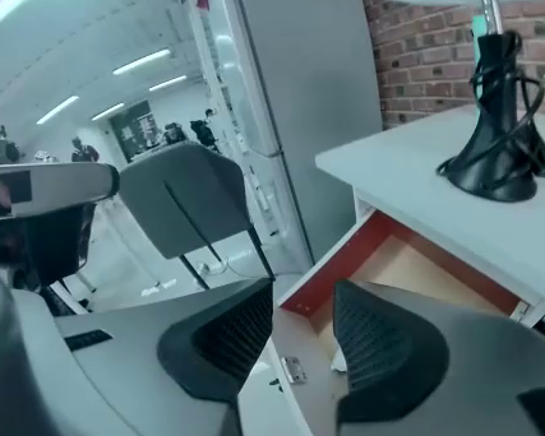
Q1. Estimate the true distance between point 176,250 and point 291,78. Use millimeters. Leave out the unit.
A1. 756

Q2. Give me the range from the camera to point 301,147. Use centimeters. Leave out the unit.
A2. 63

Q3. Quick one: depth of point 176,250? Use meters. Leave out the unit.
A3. 0.76

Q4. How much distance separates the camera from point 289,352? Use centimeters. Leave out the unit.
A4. 29

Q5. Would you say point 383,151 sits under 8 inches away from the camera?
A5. No.

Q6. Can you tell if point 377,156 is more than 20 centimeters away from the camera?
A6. Yes.

